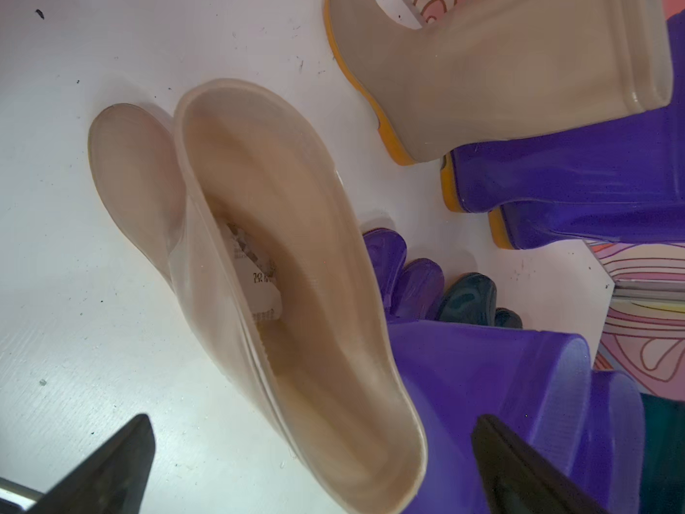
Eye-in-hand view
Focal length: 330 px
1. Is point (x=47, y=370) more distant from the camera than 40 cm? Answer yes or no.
no
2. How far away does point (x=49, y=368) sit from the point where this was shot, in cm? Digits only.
27.2
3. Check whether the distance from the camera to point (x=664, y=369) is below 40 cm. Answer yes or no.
no
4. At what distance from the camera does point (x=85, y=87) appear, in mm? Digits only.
287
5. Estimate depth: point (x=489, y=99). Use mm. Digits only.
345
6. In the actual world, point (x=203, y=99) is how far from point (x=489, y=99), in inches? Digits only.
12.8
